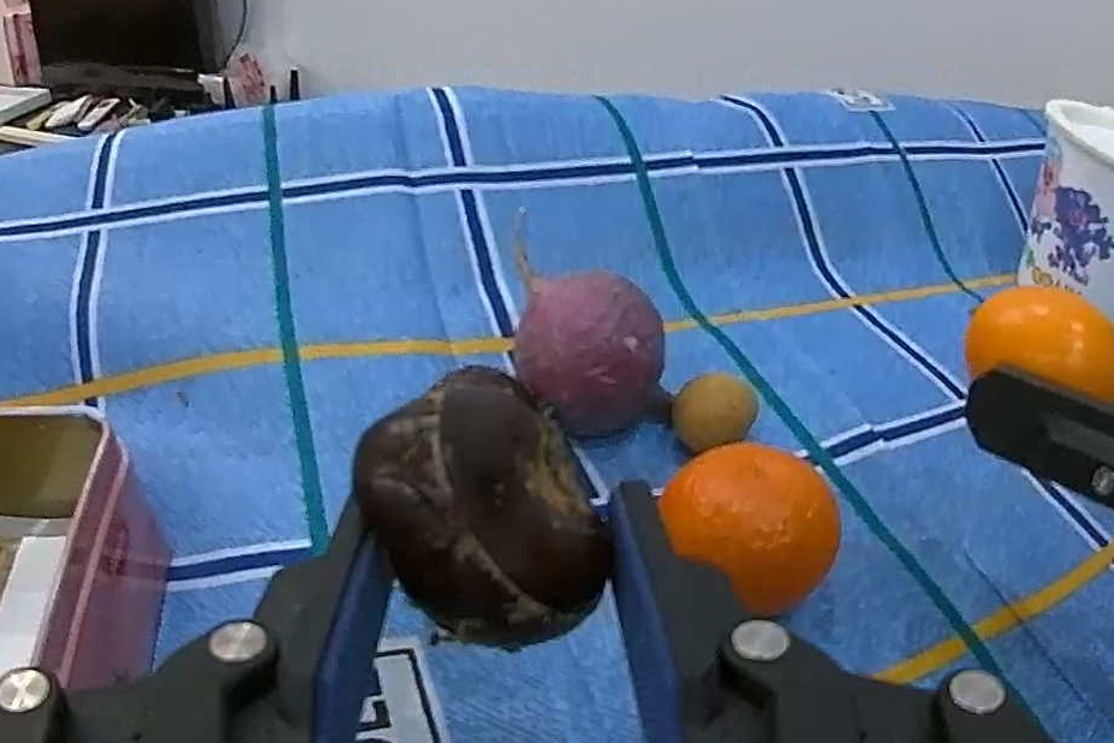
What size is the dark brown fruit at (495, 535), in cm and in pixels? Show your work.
Real span ≈ 3.9 cm
Opposite edges: (420, 397), (552, 637)
Apparent span = √((552 - 420)² + (637 - 397)²) = 274 px
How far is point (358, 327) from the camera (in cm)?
25.6
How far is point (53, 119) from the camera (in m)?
1.63
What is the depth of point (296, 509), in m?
0.20
